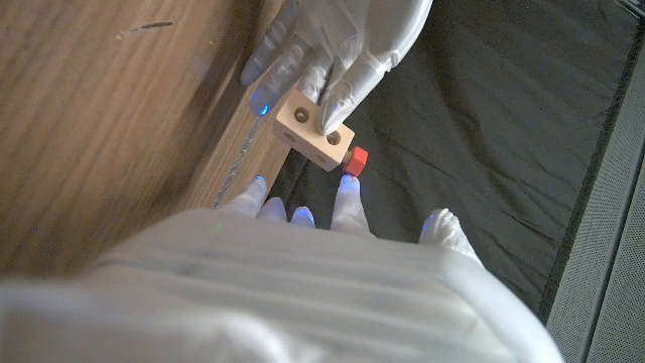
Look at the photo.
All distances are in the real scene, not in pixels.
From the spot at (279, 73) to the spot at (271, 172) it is 0.331 metres.
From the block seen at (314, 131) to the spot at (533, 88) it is 0.834 metres.
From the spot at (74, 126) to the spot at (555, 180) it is 0.961 metres.
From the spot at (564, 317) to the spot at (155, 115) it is 1.667 metres.
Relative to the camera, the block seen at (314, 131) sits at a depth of 0.177 metres.
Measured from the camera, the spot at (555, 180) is 0.650 metres away.
